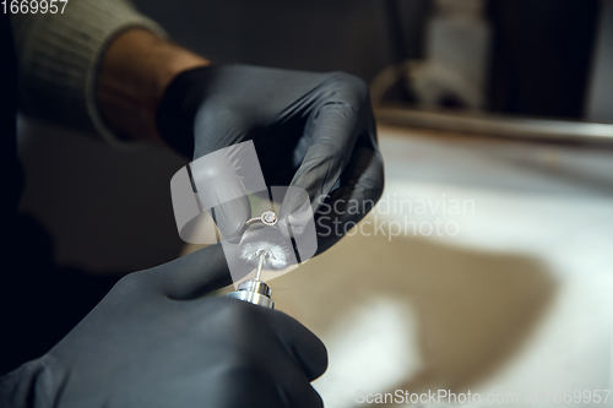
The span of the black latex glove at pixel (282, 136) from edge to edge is 0.107 m.
